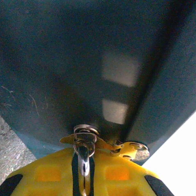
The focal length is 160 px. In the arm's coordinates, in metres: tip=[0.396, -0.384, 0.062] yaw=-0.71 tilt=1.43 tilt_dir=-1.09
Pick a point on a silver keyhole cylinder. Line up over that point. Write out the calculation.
Silver keyhole cylinder: at (85, 130)
Going straight down, the gripper lands at: (16, 148)
Gap right in the picture: about 0.000 m
Gap up in the picture: about 0.033 m
Picture right, in the arm's axes = (cos(yaw), sin(yaw)) = (cos(-0.71), sin(-0.71)) = (0.758, -0.652)
Picture up, in the arm's axes = (-sin(yaw), cos(yaw)) = (0.652, 0.758)
Move = gap right * picture right + gap up * picture up = 0.000 * (0.758, -0.652) + 0.033 * (0.652, 0.758) = (0.022, 0.025) m
Target = tip + move = (0.396, -0.384) + (0.022, 0.025) = (0.418, -0.359) m
Length of the move = sqrt(0.022^2 + 0.025^2) = 0.033 m
Lined up before moving (within 0.02 m)? 0.033 >= 0.02, so no
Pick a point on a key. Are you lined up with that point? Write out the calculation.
Key: at (89, 141)
Going straight down, the gripper lands at: (16, 148)
Gap right in the picture: about -0.004 m
Gap up in the picture: about 0.029 m
Picture right, in the arm's axes = (cos(yaw), sin(yaw)) = (cos(-0.71), sin(-0.71)) = (0.758, -0.652)
Picture up, in the arm's axes = (-sin(yaw), cos(yaw)) = (0.652, 0.758)
Move = gap right * picture right + gap up * picture up = -0.004 * (0.758, -0.652) + 0.029 * (0.652, 0.758) = (0.016, 0.025) m
Target = tip + move = (0.396, -0.384) + (0.016, 0.025) = (0.412, -0.359) m
Length of the move = sqrt(0.016^2 + 0.025^2) = 0.030 m
Lined up (within 0.02 m)? 0.030 >= 0.02, so no
